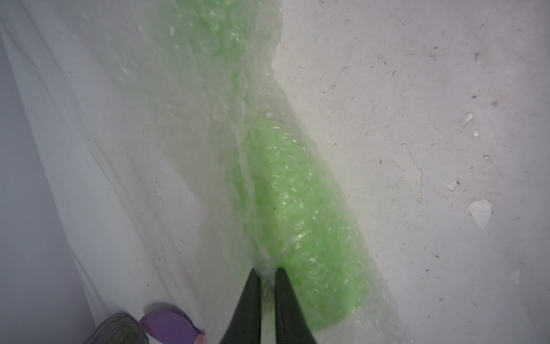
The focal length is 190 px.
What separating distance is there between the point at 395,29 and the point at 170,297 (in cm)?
39.0

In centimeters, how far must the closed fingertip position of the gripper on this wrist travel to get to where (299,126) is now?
10.4

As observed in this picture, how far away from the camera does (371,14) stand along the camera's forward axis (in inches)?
4.78

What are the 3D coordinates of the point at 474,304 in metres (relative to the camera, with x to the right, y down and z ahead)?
(0.145, 0.091, 0.137)

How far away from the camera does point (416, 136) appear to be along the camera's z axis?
0.419 ft

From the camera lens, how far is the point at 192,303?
273mm

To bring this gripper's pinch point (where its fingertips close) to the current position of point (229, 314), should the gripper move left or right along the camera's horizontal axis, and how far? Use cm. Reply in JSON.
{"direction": "left", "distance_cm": 5.5}

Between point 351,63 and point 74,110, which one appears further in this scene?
point 74,110

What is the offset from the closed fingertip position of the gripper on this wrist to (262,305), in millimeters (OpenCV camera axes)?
(-4, 6, -10)

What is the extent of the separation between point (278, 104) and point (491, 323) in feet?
0.701

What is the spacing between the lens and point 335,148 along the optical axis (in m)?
0.148

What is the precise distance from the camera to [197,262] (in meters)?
0.248

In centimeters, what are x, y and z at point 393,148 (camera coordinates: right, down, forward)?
(8.5, -1.3, 13.4)

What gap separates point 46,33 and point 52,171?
0.717 feet

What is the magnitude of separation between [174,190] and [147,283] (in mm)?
185

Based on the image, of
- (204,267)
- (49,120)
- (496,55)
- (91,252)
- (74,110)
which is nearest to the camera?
(496,55)

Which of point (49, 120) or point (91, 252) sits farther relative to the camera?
point (91, 252)

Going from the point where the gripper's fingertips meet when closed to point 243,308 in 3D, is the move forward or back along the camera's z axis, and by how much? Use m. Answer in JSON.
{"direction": "back", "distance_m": 0.027}

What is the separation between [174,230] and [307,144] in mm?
204

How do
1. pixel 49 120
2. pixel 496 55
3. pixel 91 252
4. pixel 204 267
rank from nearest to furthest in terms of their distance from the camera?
1. pixel 496 55
2. pixel 204 267
3. pixel 49 120
4. pixel 91 252

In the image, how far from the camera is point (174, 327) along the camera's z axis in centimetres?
29.1

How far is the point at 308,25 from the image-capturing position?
136 mm

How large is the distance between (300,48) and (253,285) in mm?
145

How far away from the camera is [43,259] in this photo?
36.9 centimetres

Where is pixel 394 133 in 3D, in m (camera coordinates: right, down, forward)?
(0.084, -0.023, 0.132)

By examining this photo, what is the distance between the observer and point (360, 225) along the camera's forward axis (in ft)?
0.509
